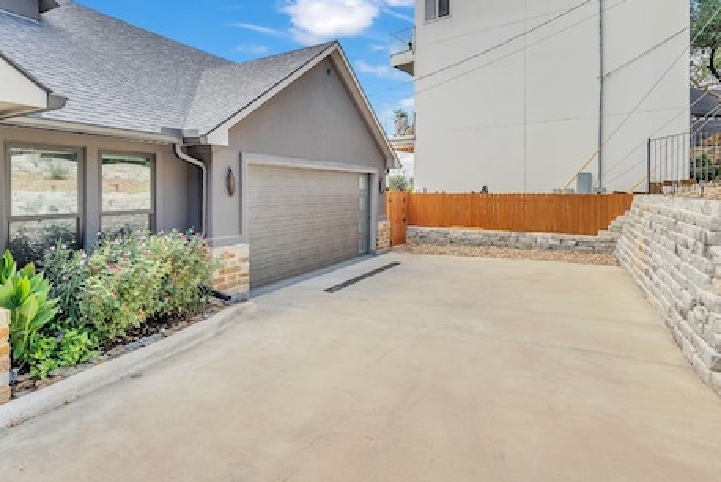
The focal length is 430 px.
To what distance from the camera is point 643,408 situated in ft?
13.7

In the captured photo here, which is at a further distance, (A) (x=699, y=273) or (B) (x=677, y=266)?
(B) (x=677, y=266)

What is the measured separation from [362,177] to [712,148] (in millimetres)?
9930

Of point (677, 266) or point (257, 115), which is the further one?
point (257, 115)

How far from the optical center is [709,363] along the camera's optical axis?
4581mm

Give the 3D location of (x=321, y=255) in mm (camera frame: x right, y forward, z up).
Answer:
(-998, 10581, -333)

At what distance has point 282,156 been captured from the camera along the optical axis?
8.70 meters

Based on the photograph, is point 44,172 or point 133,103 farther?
point 133,103

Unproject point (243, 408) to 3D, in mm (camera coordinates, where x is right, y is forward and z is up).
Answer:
(-1069, 3906, -1485)

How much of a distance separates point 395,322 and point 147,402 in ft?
11.8

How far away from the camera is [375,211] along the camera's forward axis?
42.1 ft

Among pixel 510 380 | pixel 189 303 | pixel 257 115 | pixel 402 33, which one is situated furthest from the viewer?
pixel 402 33

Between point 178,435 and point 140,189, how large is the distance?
14.6ft

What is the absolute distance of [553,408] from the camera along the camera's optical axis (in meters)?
4.11

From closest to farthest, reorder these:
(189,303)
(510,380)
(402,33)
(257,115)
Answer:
(510,380)
(189,303)
(257,115)
(402,33)

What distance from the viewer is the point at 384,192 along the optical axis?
1334 cm

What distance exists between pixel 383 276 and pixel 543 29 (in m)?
10.8

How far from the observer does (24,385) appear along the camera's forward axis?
4.03m

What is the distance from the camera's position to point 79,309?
4.82m

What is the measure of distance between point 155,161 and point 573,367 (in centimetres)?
653

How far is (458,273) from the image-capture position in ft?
34.0

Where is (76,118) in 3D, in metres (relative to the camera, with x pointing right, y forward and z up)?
(-3.69, 5.18, 1.58)

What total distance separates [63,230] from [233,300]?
275 cm
